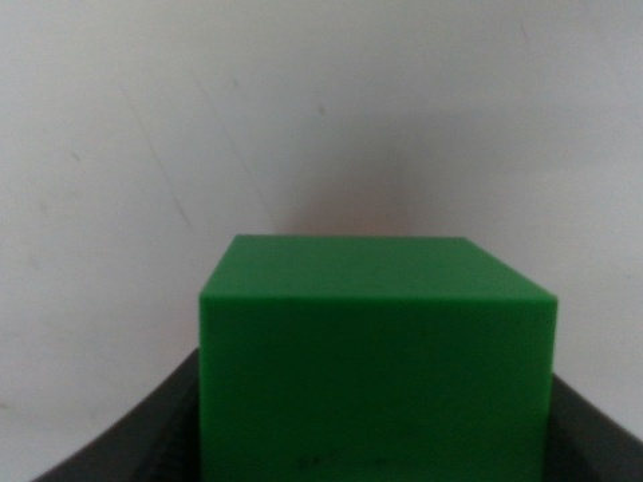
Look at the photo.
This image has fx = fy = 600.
What's the depth of the green cube near column 377, row 355 in this frame in mm?
The green cube near column 377, row 355 sits about 94 millimeters away.
Hey, which is nearer the camera, the point at column 354, row 114 or the point at column 330, row 312?
It's the point at column 330, row 312.
Depth of the point at column 194, row 257 from the viewer in mm?
That's 202 millimeters.
Does the point at column 636, row 376 appear closer to the camera than the point at column 284, row 300 in this picture? Return a boolean.
False
Tell me the distance between the camera and the point at column 537, row 93. (Unit: mm)
Around 204 millimeters.
depth from camera for the point at column 564, row 441
(Unit: mm)
Maybe 88 millimeters.
